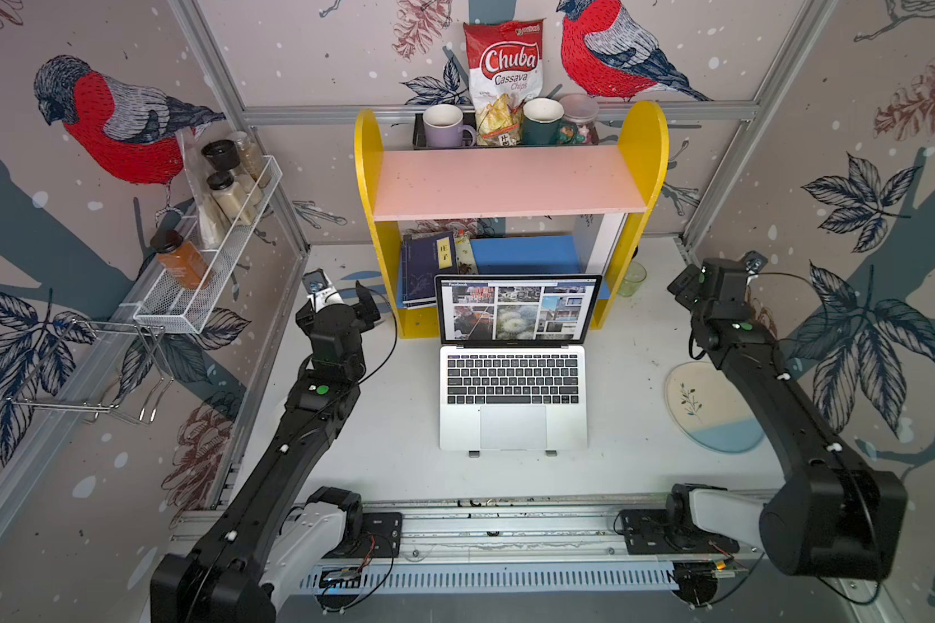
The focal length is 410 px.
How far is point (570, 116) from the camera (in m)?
0.844
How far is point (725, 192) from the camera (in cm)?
110.6
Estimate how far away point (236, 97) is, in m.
0.907
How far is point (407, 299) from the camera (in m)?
0.897
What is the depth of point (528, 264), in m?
0.984
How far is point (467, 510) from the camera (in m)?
0.784
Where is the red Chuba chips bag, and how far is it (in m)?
(504, 57), 0.794 m
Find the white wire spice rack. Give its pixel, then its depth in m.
(229, 182), 0.765 m
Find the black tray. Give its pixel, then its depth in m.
(419, 135), 0.869 m
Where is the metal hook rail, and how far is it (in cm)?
(95, 369), 56.8 cm
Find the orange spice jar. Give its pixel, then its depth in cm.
(178, 256), 66.3 cm
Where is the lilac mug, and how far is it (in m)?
(444, 127), 0.824 m
